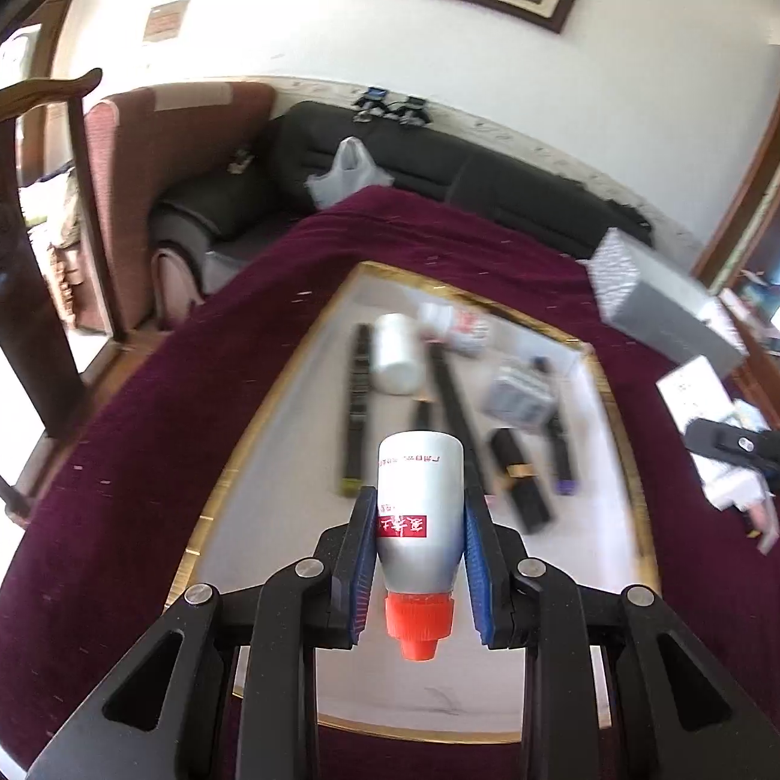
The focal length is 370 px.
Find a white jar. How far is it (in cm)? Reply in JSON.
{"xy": [395, 353], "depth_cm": 23.3}
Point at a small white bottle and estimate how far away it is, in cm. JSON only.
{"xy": [418, 504], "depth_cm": 9.8}
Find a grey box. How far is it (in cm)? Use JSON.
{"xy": [661, 299], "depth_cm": 42.6}
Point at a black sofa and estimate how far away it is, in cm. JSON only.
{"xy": [415, 161], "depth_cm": 119.3}
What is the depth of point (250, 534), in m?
0.154
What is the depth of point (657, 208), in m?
1.338
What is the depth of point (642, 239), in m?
1.313
